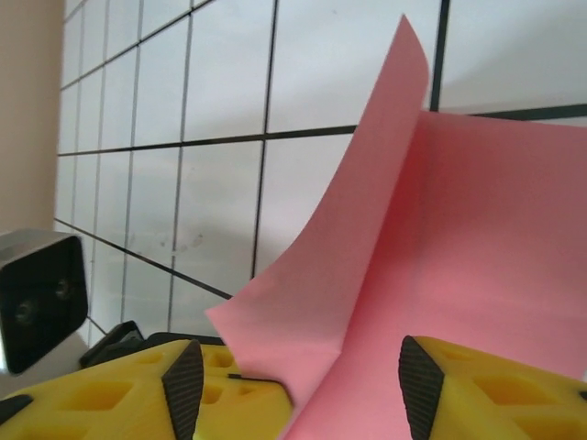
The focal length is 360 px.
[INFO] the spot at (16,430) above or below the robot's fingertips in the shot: Below.
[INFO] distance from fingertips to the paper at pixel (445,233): 75 mm.
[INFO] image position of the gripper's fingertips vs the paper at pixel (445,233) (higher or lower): Lower.
